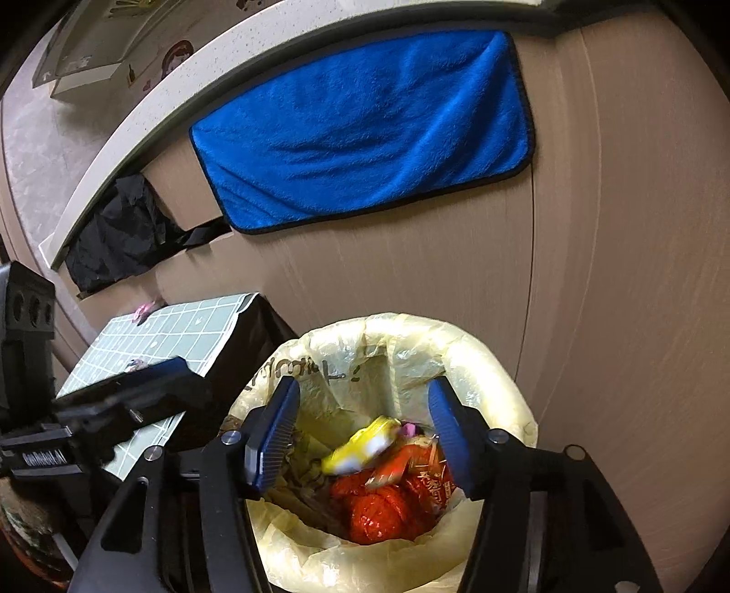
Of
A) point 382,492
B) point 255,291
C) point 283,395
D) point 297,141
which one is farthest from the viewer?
point 255,291

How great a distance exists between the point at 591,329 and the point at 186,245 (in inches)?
21.41

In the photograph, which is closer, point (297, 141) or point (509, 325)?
point (297, 141)

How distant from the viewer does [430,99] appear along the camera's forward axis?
19.5cm

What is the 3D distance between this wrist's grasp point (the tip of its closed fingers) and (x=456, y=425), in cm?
5.5

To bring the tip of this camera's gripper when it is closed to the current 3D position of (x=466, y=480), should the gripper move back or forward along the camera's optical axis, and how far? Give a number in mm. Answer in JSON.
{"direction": "back", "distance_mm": 65}

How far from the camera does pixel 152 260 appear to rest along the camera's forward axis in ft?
1.302

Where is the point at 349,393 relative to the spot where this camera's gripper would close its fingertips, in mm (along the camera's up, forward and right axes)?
(-49, 142, -15)

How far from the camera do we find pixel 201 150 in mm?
253

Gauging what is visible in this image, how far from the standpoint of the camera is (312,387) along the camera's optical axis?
25.8cm

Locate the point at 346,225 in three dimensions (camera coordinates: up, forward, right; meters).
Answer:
(0.093, 0.304, -0.018)

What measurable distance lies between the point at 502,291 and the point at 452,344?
151 millimetres

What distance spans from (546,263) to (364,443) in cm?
28.5

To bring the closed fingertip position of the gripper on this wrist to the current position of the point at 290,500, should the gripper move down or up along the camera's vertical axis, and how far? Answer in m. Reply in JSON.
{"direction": "down", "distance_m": 0.108}

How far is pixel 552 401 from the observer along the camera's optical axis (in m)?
0.347

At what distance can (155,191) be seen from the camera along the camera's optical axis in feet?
1.014

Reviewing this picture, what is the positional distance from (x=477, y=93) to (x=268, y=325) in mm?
389

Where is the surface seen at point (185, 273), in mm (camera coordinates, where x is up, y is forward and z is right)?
(60, 403, -300)

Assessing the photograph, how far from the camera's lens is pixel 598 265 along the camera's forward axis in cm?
19.8

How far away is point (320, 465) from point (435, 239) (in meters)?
0.267

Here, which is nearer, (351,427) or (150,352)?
(351,427)

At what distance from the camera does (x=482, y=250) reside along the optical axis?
0.289 metres

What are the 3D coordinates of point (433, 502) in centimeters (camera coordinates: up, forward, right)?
(-18.5, 21.4, 6.7)

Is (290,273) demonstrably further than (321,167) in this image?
Yes

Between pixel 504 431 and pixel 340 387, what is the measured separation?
205mm

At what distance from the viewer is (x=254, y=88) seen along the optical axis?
8.20 inches

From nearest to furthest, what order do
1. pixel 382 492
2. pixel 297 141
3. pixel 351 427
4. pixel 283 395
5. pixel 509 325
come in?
pixel 283 395
pixel 382 492
pixel 297 141
pixel 351 427
pixel 509 325
